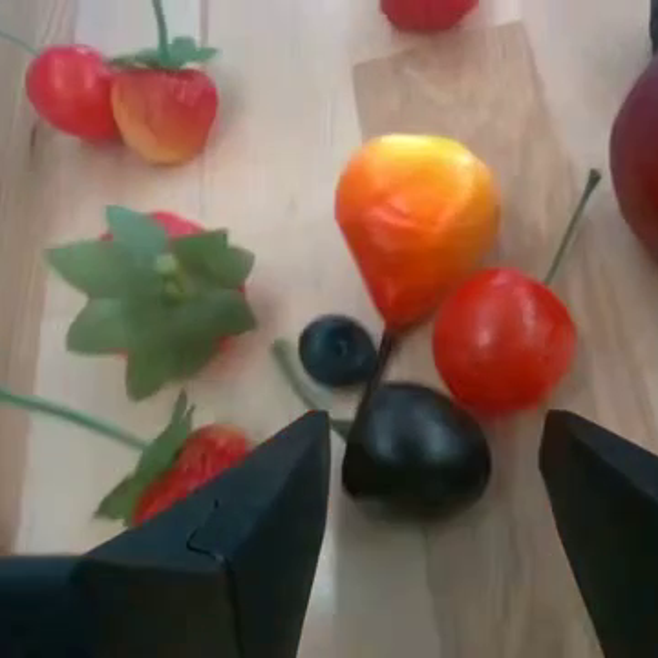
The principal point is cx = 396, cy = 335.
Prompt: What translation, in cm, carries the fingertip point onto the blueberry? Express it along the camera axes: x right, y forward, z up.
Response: (-2.1, 0.9, 1.6)

